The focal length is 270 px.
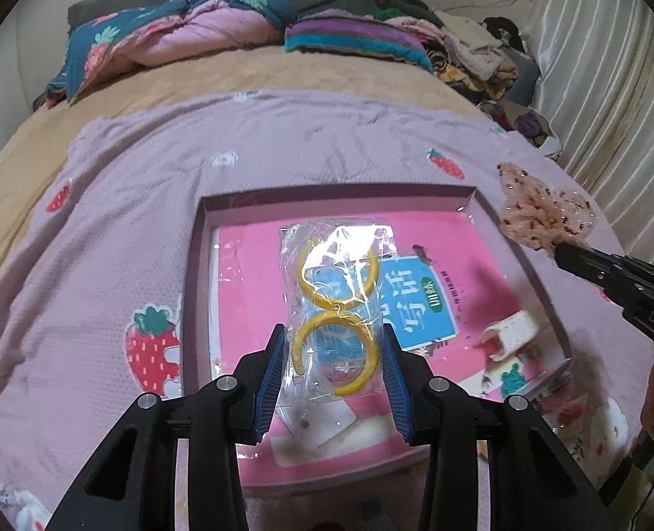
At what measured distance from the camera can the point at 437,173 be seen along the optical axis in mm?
341

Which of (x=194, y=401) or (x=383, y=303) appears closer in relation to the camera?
(x=194, y=401)

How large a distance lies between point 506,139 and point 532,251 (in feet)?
1.293

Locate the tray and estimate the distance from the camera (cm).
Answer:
[195,295], 17.9 cm

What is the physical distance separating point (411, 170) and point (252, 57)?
2.506 feet

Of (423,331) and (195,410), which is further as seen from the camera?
(423,331)

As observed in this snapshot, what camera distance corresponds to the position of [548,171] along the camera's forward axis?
446 mm

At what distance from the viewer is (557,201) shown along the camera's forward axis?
138 mm

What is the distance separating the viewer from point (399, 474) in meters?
0.139

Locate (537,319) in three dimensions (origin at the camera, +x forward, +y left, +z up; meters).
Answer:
(0.180, -0.181, -0.046)

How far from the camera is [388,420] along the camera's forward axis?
16.1cm

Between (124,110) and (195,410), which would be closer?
(195,410)

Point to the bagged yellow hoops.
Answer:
(336, 312)

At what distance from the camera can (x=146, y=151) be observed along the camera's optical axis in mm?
294

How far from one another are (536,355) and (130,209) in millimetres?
442

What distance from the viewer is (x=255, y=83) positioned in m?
0.506

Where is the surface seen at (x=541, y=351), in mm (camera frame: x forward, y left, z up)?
(198, -212, -85)

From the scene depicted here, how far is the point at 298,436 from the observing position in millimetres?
145

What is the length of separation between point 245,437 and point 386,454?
0.130 metres
